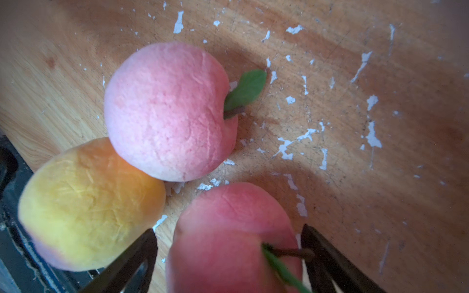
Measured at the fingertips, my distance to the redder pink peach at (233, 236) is three centimetres.
